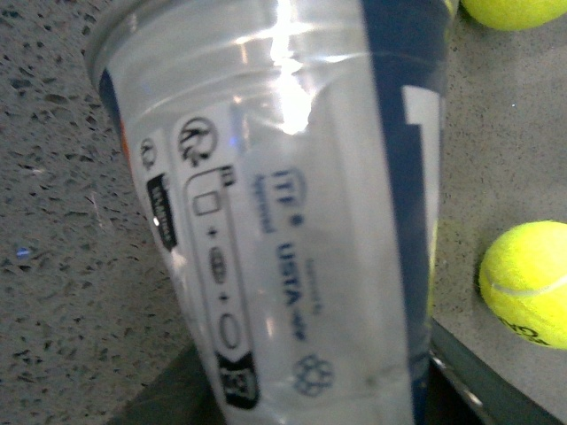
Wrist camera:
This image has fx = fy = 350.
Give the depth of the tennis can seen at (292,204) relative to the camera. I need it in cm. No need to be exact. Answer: Roughly 5cm.
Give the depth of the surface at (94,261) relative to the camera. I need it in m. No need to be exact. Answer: Estimated at 0.10m.
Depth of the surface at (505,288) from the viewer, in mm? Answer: Around 185mm.
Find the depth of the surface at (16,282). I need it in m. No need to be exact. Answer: That's 0.09m.
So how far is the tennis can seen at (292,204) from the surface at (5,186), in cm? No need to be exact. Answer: Around 8cm, point to point.
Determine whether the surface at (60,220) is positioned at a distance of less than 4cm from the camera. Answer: no
